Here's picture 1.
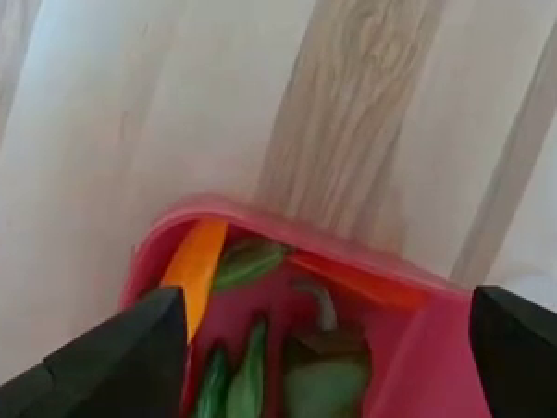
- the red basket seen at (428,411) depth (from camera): 21.7 cm
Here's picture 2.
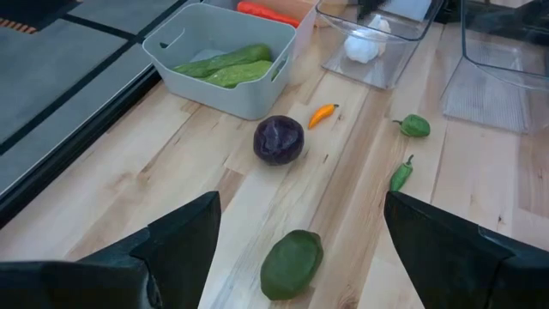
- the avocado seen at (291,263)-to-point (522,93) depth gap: 17.1 cm
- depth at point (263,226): 32.6 cm
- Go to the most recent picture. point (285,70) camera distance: 42.0 cm
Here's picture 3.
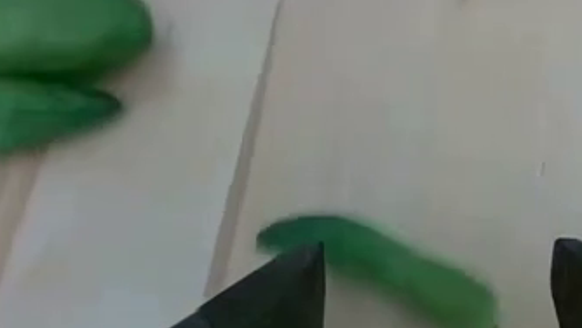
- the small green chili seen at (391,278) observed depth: 12.0 cm
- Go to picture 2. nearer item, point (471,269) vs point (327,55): Point (471,269)
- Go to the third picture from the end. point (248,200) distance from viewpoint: 22.4 cm
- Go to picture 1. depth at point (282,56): 21.5 cm
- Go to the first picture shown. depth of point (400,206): 23.5 cm
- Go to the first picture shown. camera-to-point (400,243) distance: 23.8 cm
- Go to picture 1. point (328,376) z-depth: 20.6 cm
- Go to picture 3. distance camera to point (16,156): 14.3 cm
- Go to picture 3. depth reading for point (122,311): 12.9 cm
